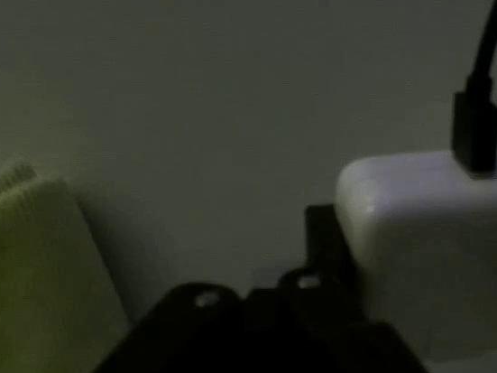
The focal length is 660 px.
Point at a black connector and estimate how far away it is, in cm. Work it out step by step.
Location: (476, 113)
Opposite edges: (473, 173), (478, 78)
Apparent size = √((478 − 473)² + (173 − 78)²) = 95 px
Real size ≈ 2.0 cm
Depth = focal length × real size ÷ apparent size = 660 × 2.0 ÷ 95 = 13.9 cm
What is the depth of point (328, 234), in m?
0.149
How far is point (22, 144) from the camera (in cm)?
25.8
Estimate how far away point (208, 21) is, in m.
0.212
